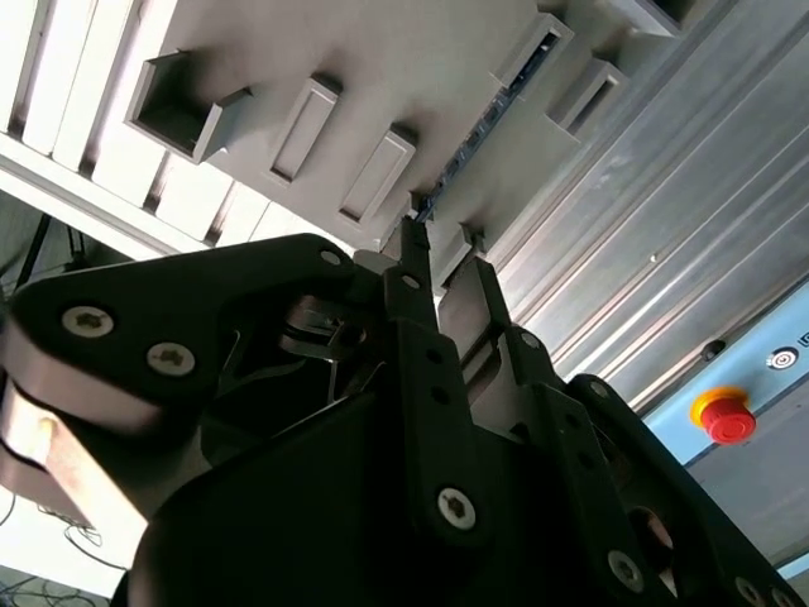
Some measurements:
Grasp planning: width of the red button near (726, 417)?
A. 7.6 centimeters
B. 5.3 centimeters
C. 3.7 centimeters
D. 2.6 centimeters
D
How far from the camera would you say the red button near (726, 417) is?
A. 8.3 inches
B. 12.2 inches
B
